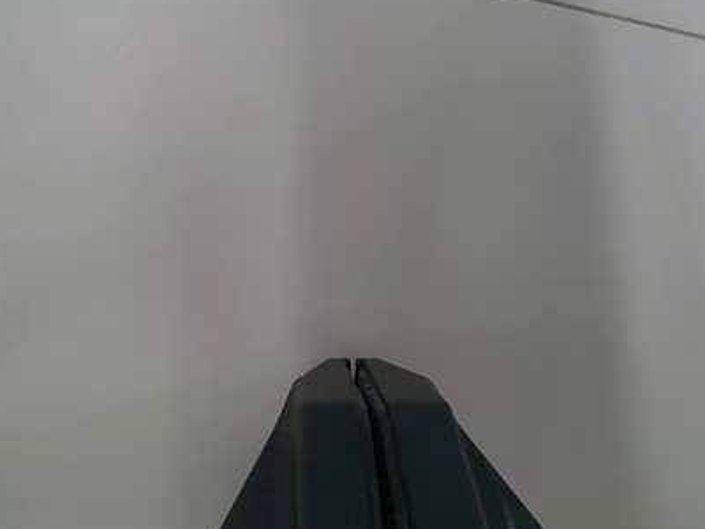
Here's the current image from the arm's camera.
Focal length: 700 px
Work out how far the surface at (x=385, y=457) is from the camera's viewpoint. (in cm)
6.8
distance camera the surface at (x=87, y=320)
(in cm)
10.5
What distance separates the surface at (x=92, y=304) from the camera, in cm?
10.6
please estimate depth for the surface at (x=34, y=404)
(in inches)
3.9
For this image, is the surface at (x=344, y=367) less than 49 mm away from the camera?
no
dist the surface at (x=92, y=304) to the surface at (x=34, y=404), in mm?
18
